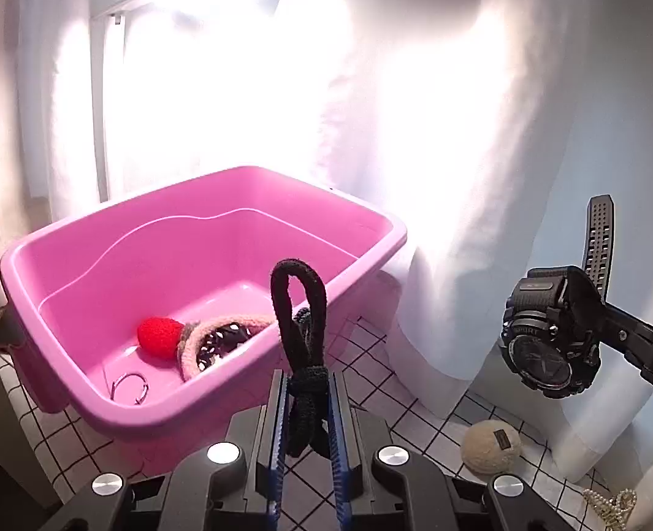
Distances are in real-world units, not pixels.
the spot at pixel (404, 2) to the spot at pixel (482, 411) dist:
51.0 centimeters
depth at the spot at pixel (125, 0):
34.3 centimeters
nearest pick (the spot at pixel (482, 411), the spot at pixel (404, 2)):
the spot at pixel (404, 2)
